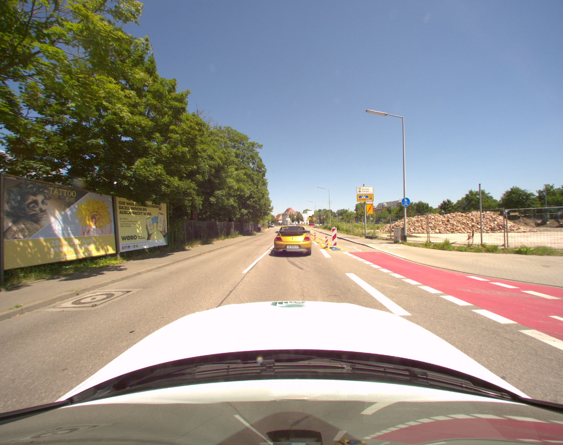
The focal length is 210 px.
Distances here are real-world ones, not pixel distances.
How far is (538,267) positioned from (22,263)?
15.9 m

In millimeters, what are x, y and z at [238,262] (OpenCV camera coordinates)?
(-1914, 1672, 8615)

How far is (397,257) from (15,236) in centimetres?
1337

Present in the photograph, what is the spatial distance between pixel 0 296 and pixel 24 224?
2.62 meters

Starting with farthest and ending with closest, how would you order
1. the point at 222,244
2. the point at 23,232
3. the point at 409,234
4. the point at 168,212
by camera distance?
the point at 409,234
the point at 222,244
the point at 168,212
the point at 23,232

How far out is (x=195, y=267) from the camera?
814 centimetres

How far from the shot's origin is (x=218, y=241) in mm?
19848

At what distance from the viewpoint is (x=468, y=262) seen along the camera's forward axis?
26.1 feet

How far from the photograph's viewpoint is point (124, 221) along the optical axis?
10.1 m

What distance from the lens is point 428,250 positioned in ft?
36.7

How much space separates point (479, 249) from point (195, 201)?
1475 centimetres

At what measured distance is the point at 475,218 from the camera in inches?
928

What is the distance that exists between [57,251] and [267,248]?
931 centimetres

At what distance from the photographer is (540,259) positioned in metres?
8.03

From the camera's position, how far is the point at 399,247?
40.8 ft

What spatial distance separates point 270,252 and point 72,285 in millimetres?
7492

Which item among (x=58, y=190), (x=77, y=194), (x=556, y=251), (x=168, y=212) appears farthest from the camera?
(x=168, y=212)

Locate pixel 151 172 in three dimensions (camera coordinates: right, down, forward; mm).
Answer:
(-5426, -1954, 8543)

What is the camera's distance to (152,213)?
39.4 feet

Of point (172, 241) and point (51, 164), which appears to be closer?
point (51, 164)

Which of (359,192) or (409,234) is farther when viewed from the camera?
(409,234)

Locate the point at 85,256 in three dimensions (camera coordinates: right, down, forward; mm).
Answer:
(-7634, 1310, 8029)

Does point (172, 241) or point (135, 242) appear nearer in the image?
point (135, 242)
